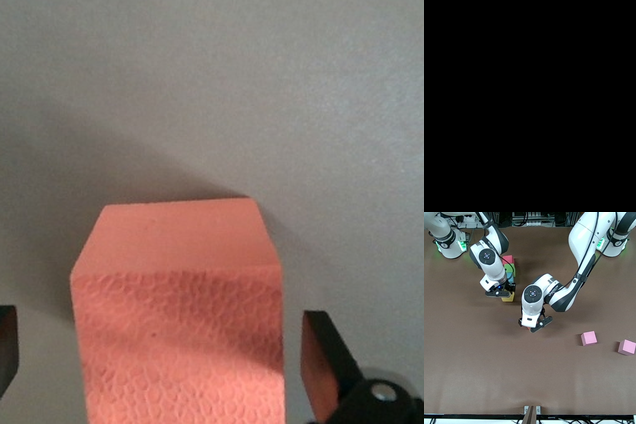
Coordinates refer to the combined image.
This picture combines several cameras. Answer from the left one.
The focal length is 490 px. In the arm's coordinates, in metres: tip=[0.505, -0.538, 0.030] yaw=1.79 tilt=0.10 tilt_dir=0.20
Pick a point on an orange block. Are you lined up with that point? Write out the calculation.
Orange block: at (177, 321)
Spot straight below the gripper: (160, 334)
Error right in the picture ~ 0.008 m
Error up in the picture ~ 0.021 m
Picture right, in the arm's axes = (cos(yaw), sin(yaw)) = (cos(1.79), sin(1.79)) = (-0.217, 0.976)
Picture up, in the arm's axes = (-sin(yaw), cos(yaw)) = (-0.976, -0.217)
Move = error right * picture right + error up * picture up = 0.008 * (-0.217, 0.976) + 0.021 * (-0.976, -0.217) = (-0.022, 0.003) m
Goal = tip + move = (0.505, -0.538) + (-0.022, 0.003) = (0.483, -0.535) m
Distance to move = sqrt((-0.022)**2 + 0.003**2) = 0.022 m
Lined up (within 0.02 m)? 0.022 >= 0.02, so no
